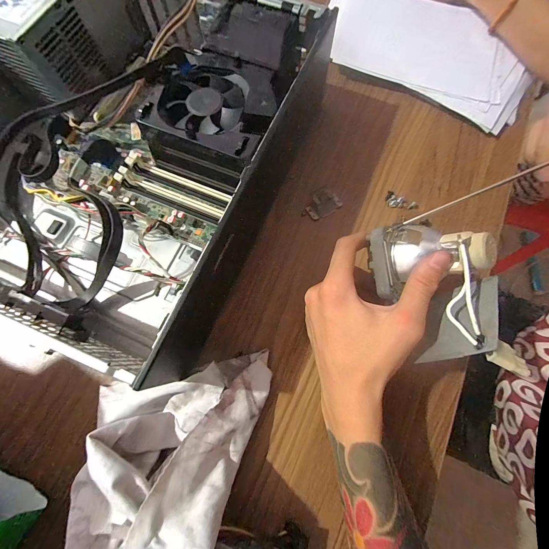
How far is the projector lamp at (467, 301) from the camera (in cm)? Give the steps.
Edges: (368, 234), (529, 375)
Physical size: about 15.6 cm
Size in pixels = sqrt((529 - 368)^2 + (375 - 234)^2) = 214 px
Focal length: about 270 px
Distance = focal length * physical size / size in pixels = 270 * 15.6 / 214 = 19.7 cm
